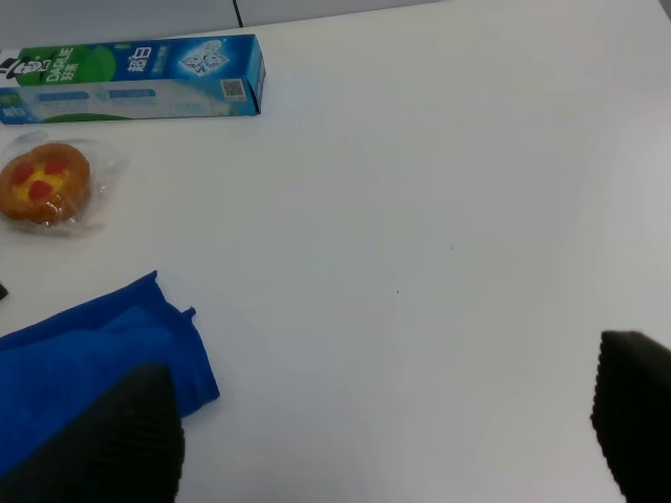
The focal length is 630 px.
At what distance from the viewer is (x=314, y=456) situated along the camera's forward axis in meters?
0.37

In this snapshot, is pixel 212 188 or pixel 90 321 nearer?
pixel 90 321

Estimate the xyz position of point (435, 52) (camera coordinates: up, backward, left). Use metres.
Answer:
(0.188, -0.589, -0.095)

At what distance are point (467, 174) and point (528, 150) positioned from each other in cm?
5.4

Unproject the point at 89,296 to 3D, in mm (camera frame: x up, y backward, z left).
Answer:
(-29, -460, 176)

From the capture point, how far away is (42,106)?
0.57 metres

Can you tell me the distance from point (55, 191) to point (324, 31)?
0.990 feet

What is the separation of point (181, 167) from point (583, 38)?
377 millimetres

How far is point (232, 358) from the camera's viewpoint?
1.358ft

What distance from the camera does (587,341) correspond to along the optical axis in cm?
39.4

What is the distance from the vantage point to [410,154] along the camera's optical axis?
511 mm

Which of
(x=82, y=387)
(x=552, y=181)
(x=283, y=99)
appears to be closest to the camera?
(x=82, y=387)

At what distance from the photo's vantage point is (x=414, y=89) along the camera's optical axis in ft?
1.84

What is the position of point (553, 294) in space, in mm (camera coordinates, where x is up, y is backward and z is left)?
(-26, -417, -144)

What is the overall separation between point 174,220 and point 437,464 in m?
0.27

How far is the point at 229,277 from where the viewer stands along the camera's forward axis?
17.92 inches

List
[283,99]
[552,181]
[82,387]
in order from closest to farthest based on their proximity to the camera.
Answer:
[82,387], [552,181], [283,99]

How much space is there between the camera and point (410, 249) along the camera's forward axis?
45.2cm

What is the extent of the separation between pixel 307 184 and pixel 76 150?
190 mm

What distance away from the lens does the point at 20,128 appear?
1.927 ft

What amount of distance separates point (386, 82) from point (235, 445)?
1.144ft

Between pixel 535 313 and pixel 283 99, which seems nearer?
pixel 535 313
